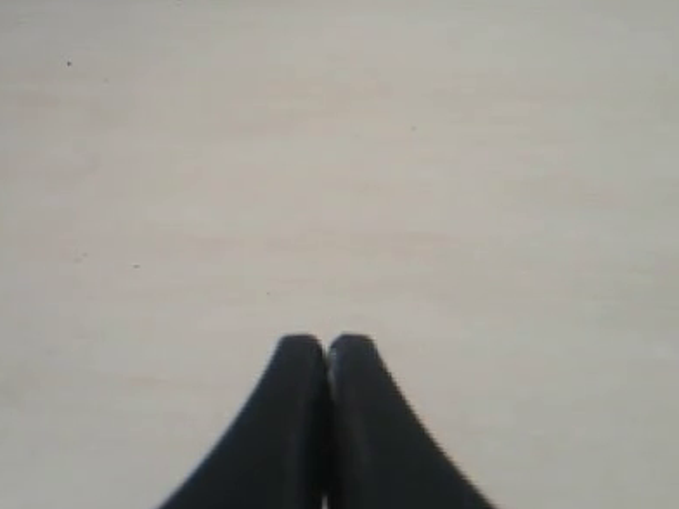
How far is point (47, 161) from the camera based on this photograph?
1.481 feet

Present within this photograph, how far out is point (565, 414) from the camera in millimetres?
325

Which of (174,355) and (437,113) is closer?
(174,355)

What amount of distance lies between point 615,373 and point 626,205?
0.366ft

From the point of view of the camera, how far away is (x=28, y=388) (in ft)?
1.099

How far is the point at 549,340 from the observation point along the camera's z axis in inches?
13.92

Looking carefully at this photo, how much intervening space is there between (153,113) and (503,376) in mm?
263

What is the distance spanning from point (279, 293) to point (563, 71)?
0.852 ft

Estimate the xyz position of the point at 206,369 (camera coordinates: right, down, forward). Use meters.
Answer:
(-0.052, 0.045, 0.342)

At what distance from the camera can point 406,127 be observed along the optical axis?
47.7cm

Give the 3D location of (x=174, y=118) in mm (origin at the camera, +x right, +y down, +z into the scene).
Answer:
(-96, -78, 485)

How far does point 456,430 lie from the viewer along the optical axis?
0.320m

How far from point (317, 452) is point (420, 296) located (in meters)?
0.285

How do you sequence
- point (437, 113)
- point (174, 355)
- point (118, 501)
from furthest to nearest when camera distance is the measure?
point (437, 113)
point (174, 355)
point (118, 501)

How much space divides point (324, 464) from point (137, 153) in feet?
1.271

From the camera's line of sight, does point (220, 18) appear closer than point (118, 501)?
No

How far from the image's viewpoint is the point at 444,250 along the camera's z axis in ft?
1.297

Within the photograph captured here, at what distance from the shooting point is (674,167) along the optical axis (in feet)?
1.464

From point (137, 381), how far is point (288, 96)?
0.742 feet

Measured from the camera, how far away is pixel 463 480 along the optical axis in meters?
0.084

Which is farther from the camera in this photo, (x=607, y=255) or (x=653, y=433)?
(x=607, y=255)

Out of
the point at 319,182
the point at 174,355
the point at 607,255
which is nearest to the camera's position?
the point at 174,355

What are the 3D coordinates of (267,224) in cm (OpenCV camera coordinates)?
(-3.5, -1.5, 41.1)
